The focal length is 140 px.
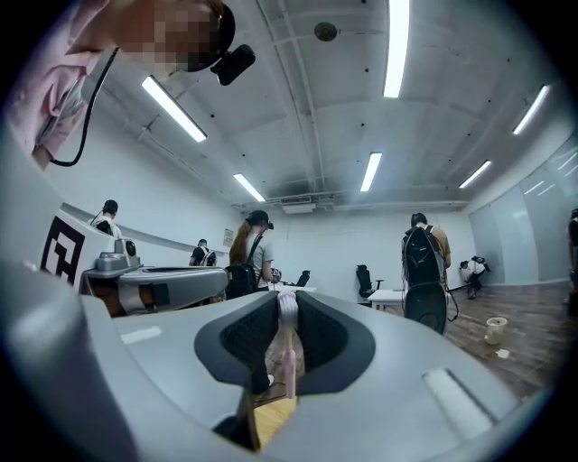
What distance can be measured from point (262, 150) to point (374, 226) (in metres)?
3.544

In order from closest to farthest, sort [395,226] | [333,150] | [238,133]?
[238,133]
[333,150]
[395,226]

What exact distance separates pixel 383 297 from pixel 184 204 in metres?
4.098

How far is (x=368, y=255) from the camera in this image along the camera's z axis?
3.455m

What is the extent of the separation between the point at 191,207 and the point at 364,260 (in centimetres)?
472.5

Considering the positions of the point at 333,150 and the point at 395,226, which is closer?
the point at 333,150

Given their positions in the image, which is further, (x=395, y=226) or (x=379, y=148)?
(x=395, y=226)

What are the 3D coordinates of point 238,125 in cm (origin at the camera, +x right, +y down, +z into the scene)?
(-90.3, -185.9, 200.8)

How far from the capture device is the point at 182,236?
2699 millimetres

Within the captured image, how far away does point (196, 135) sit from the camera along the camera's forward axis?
1.524m

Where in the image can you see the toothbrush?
(286, 344)

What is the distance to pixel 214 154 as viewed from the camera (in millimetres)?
2551

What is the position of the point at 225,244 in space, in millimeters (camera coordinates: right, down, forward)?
(-2007, 468, 4027)

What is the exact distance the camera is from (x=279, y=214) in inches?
182.53

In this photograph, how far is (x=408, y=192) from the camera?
3.352 m

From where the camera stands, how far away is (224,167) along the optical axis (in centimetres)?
295.9

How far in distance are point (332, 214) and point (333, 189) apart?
29.76 inches

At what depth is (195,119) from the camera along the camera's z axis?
1693mm
